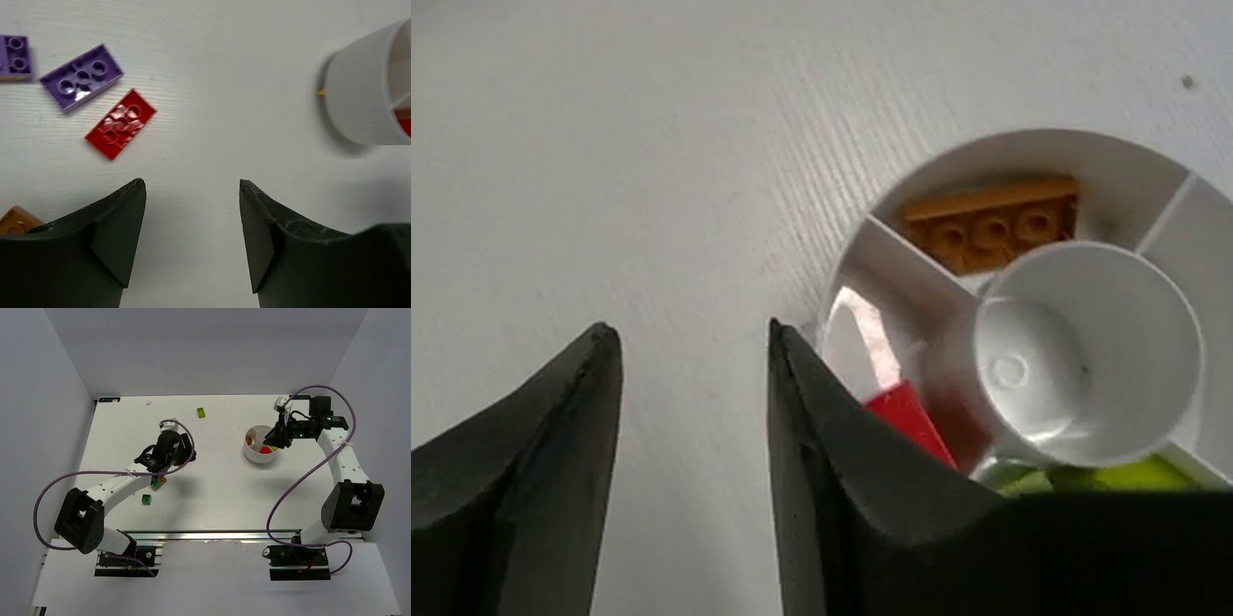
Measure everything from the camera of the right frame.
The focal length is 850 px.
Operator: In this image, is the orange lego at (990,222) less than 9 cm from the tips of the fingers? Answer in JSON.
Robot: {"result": false}
